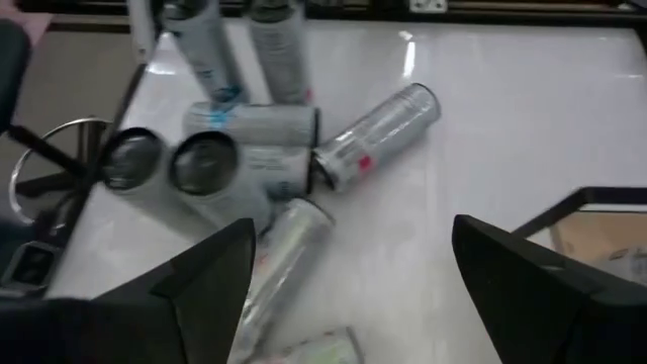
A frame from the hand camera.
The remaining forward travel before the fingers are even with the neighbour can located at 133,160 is 139 mm.
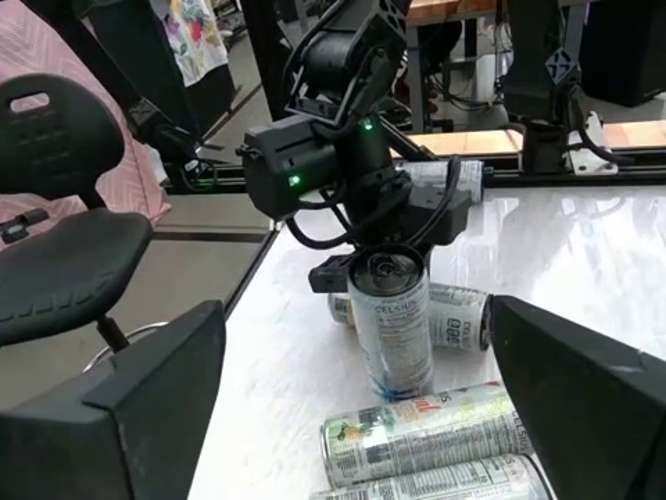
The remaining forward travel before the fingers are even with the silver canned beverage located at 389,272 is 193 mm.
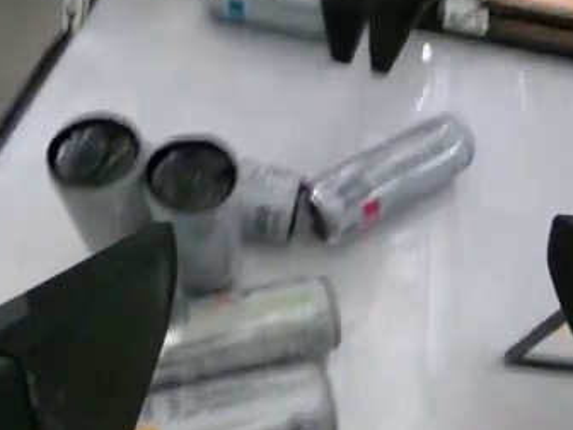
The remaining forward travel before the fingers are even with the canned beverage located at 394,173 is 335 mm.
